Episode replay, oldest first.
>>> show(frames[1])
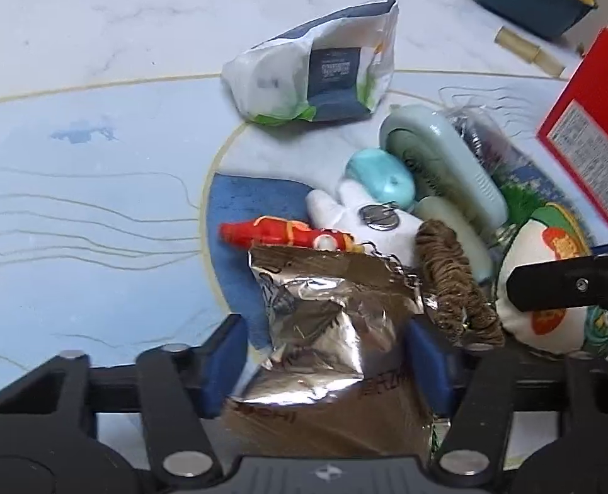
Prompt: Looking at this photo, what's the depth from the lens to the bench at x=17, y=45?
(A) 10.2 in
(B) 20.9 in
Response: (A)

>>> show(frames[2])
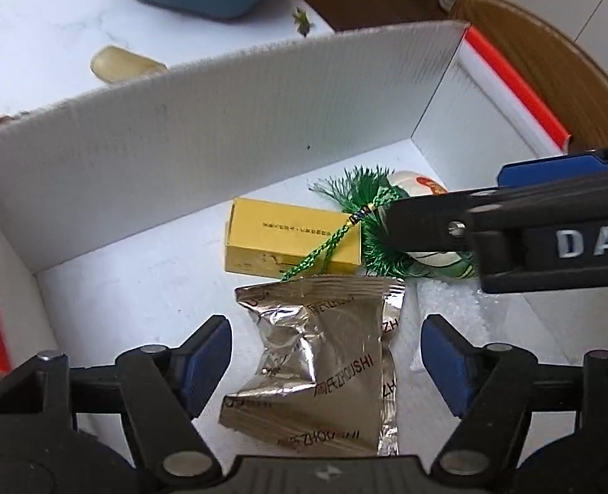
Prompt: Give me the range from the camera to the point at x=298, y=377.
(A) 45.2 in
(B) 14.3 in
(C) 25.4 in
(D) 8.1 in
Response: (D)

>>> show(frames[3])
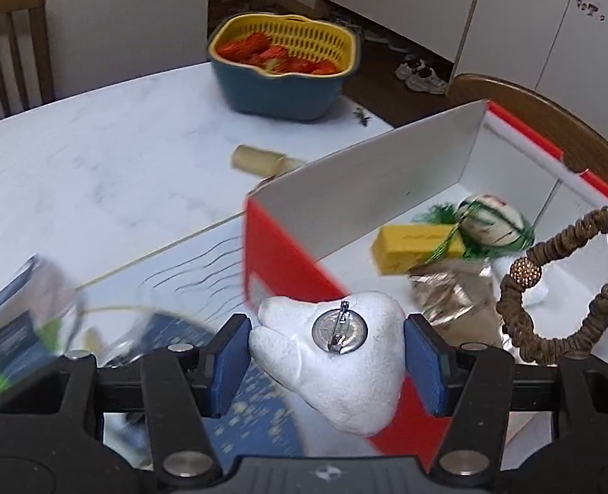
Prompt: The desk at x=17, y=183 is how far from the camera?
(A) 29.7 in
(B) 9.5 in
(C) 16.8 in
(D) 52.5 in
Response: (C)

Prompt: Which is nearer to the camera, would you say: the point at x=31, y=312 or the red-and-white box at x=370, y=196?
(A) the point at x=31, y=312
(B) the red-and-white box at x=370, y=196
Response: (A)

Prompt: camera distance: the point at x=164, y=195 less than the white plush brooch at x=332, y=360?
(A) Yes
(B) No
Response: (B)

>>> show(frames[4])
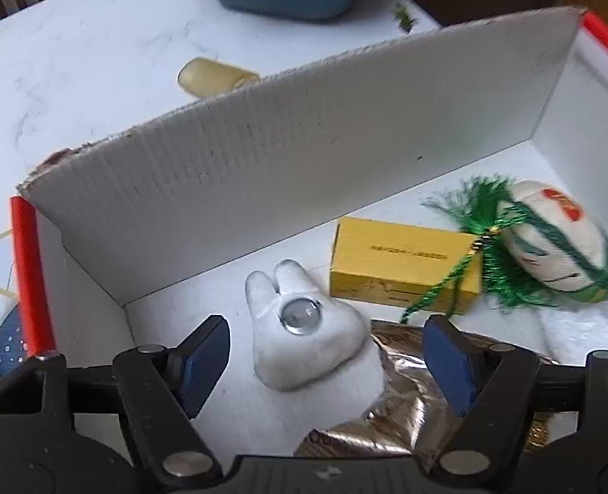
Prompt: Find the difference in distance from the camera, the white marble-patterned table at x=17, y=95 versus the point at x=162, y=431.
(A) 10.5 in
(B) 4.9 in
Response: (A)

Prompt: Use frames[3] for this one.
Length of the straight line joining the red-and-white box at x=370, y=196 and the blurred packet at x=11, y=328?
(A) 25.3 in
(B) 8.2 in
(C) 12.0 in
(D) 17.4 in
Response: (C)

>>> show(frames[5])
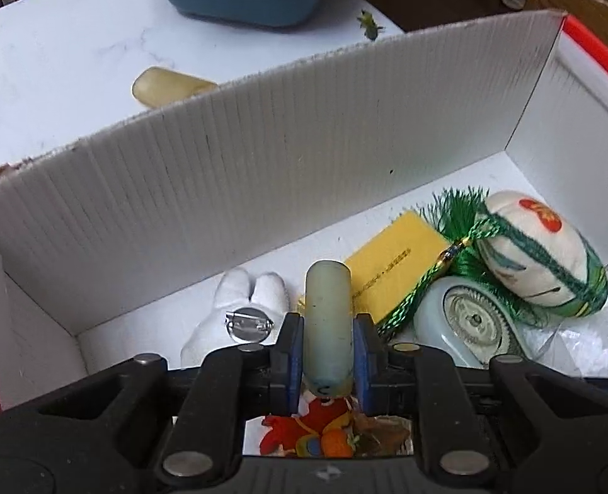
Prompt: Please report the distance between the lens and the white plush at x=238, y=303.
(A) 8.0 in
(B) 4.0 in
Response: (A)

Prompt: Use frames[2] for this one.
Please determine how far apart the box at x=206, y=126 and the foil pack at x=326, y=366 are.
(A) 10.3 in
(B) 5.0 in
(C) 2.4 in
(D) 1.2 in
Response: (B)

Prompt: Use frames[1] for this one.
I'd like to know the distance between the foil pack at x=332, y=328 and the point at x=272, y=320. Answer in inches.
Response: 0.8 in

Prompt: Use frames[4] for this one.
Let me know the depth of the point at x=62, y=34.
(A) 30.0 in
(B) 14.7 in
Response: (B)

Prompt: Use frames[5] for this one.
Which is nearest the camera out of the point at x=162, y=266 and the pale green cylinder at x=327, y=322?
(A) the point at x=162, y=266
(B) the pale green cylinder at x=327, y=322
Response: (B)

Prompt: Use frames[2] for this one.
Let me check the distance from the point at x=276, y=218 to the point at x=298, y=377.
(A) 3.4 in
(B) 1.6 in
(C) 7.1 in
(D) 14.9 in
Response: (A)

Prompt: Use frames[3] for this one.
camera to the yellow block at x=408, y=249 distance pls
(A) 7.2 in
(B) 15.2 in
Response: (B)

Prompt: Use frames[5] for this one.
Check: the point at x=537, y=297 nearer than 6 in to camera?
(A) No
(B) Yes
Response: (A)

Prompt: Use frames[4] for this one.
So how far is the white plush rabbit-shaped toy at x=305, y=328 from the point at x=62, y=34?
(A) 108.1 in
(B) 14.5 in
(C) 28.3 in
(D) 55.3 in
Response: (B)

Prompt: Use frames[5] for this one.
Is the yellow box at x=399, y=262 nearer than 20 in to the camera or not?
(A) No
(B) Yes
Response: (B)

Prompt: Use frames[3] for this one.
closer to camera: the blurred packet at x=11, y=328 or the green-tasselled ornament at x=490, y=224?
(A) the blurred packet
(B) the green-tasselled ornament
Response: (A)

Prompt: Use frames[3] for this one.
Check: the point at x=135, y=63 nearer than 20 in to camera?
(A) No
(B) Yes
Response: (A)

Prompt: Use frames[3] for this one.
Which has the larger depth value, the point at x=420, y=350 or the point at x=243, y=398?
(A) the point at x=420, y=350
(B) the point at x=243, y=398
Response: (B)

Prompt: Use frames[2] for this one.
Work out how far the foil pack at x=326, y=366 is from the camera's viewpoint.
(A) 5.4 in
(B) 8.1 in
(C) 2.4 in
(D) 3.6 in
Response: (B)

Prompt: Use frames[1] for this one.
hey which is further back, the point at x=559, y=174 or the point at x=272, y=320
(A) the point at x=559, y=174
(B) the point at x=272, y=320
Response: (A)

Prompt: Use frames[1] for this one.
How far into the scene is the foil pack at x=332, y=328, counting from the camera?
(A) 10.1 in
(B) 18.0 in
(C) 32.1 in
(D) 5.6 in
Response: (D)

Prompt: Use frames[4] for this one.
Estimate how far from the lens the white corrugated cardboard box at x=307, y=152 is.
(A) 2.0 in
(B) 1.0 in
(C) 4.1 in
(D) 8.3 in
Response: (D)

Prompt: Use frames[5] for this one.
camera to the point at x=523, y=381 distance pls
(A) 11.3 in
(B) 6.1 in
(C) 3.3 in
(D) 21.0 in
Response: (C)

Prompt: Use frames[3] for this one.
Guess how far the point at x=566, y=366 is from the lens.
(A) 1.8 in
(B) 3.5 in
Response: (B)

